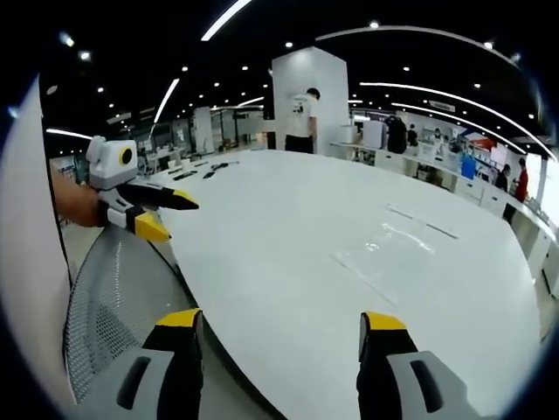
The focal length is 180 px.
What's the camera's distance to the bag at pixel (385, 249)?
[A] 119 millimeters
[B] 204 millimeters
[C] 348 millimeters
C
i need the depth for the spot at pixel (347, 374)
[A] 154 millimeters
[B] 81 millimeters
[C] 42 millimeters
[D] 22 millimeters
A
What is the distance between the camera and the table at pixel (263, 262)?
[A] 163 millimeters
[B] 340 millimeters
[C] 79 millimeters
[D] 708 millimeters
B
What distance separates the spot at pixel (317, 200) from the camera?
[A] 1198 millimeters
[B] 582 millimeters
B
